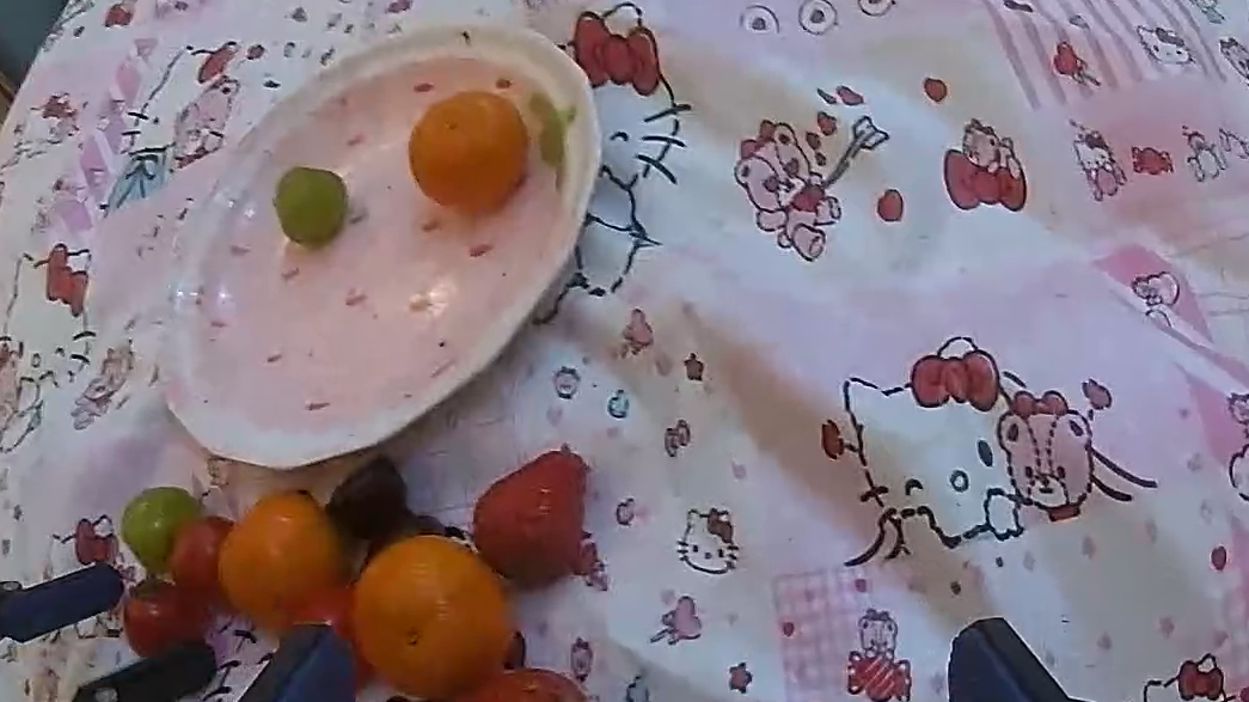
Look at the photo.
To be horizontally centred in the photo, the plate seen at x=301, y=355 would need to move right.
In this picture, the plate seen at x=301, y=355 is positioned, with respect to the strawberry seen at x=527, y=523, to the left.
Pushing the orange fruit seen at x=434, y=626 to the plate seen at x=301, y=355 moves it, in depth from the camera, farther
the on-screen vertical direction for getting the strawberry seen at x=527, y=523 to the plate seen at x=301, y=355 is up
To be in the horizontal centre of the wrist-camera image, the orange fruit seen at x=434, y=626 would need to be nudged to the right.
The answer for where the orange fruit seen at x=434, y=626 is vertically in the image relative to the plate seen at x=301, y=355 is down.
